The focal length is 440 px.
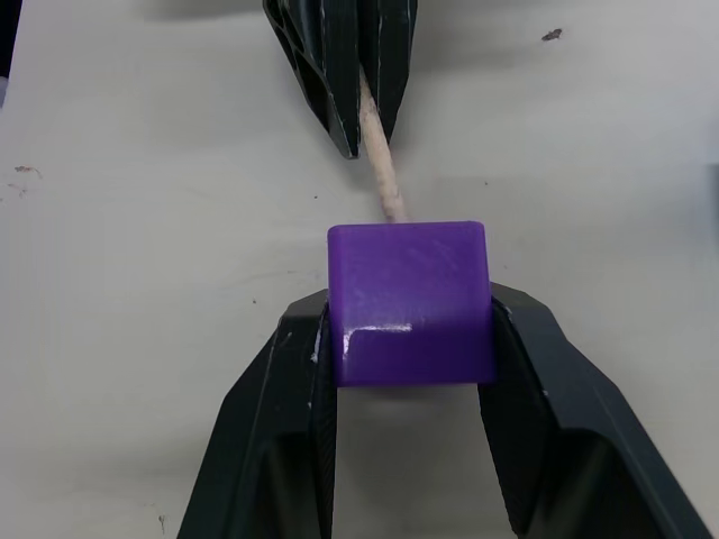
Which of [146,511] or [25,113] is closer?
[146,511]

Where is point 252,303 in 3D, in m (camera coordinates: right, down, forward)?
(-0.025, 0.009, 0.105)

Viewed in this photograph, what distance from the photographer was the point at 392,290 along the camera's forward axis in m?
0.08

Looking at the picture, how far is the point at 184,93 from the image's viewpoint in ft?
0.41

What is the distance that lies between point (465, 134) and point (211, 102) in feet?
0.23

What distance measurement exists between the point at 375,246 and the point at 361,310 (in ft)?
0.04

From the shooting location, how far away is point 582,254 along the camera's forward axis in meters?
0.11

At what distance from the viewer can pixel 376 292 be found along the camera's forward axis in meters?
0.08

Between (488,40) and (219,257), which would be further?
(488,40)

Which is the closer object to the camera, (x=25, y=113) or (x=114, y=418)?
(x=114, y=418)

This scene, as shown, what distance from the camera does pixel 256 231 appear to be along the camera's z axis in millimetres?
111

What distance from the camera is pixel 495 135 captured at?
12.0cm

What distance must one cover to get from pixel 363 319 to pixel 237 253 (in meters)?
0.05

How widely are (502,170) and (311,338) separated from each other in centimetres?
7.3

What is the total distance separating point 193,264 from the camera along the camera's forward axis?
0.11m

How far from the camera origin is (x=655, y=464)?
0.182ft

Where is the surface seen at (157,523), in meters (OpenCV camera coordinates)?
(-0.042, 0.054, 0.090)

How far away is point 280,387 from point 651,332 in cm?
8.8

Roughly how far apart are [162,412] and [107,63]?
105 mm

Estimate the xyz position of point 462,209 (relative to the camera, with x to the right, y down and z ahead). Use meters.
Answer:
(0.026, -0.014, 0.112)

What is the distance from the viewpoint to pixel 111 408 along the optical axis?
0.321 feet
